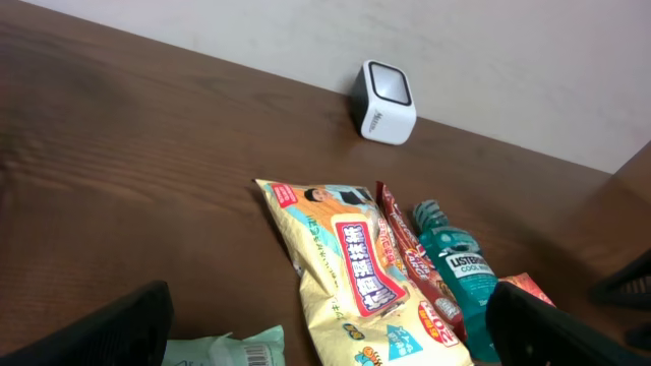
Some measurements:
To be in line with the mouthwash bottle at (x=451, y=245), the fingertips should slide 13 centimeters to the right.
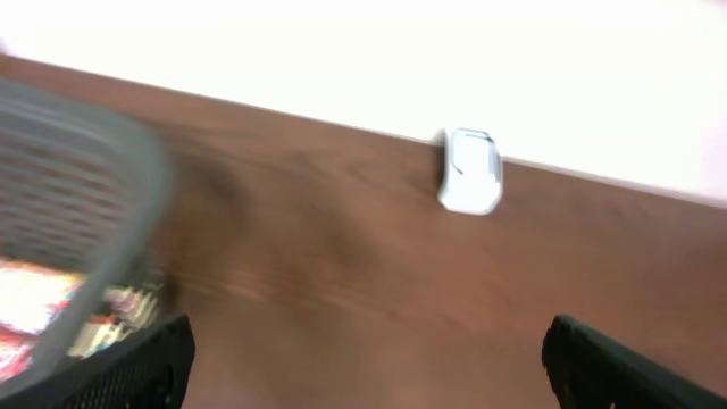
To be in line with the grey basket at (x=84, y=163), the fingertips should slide 21 centimeters to the left.
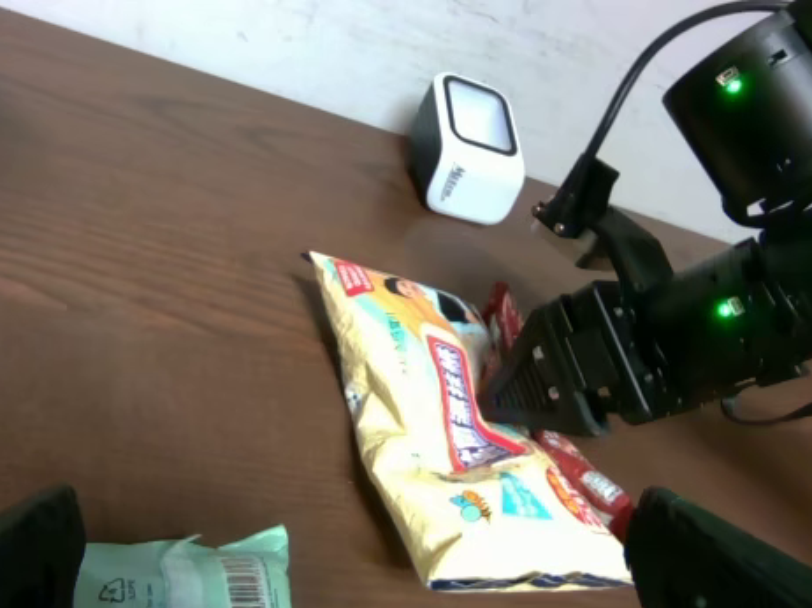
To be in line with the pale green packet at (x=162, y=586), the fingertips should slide 6 centimeters to the left.
